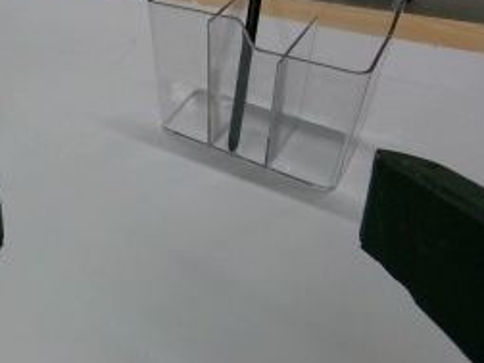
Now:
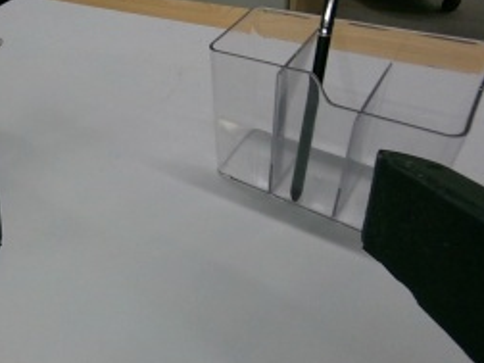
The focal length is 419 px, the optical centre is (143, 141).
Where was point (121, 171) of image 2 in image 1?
[71, 129]
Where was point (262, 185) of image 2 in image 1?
[202, 138]
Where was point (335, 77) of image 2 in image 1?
[269, 34]
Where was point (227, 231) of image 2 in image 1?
[168, 180]
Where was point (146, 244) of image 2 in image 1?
[91, 193]
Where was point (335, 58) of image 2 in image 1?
[268, 15]
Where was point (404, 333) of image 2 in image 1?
[321, 261]
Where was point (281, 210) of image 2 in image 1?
[219, 160]
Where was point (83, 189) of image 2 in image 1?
[32, 145]
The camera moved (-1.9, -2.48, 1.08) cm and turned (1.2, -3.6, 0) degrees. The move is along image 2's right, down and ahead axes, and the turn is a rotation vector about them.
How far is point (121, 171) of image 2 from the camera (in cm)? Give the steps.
Match in image 1: (71, 129)
Lens distortion: small
Corrected for the turn = (71, 129) rotated by (-1.2, 3.6, 0) degrees = (98, 138)
Parallax in y = 138 - 171 = -33 px
Pixels from centre = 138 - 141 = -3 px
Depth = (focal length * move down - pixels from centre * move ahead) / parallax = (419 * (-2.48) - (-3) * 1.08) / (-33) = (-1039.12 - (-3.24)) / (-33) = -1035.88 / (-33) = 31.4 cm
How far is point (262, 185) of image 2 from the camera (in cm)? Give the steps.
Match in image 1: (202, 138)
Lens distortion: small
Corrected for the turn = (202, 138) rotated by (-1.2, 3.6, 0) degrees = (229, 147)
Parallax in y = 147 - 185 = -38 px
Pixels from centre = 147 - 141 = 6 px
Depth = (focal length * move down - pixels from centre * move ahead) / parallax = (419 * (-2.48) - 6 * 1.08) / (-38) = (-1039.12 - 6.48) / (-38) = -1045.6 / (-38) = 27.5 cm
